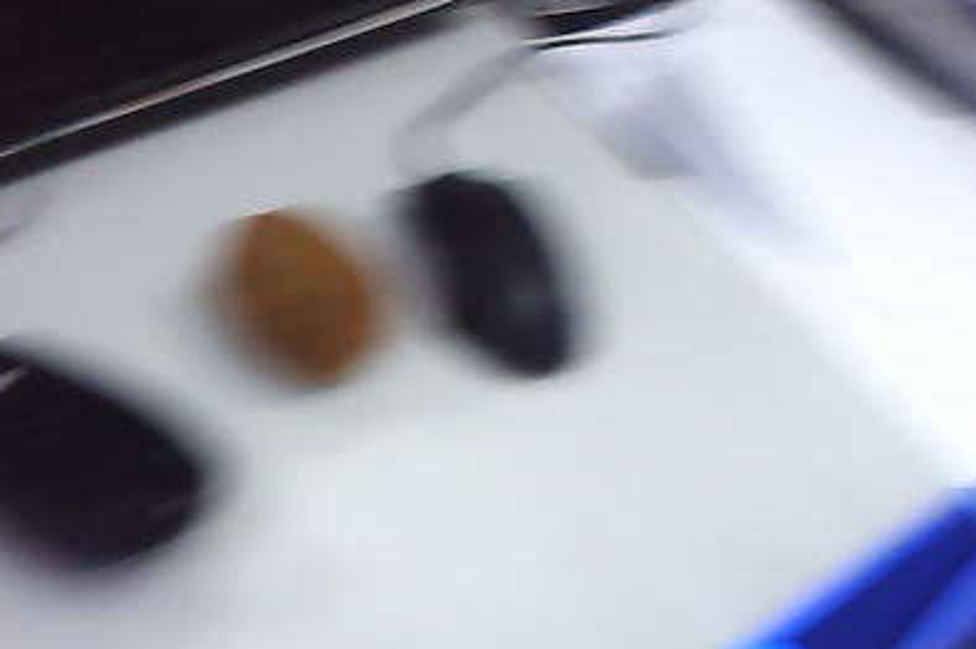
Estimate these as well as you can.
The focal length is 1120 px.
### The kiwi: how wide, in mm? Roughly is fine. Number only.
67

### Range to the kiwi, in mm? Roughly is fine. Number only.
408

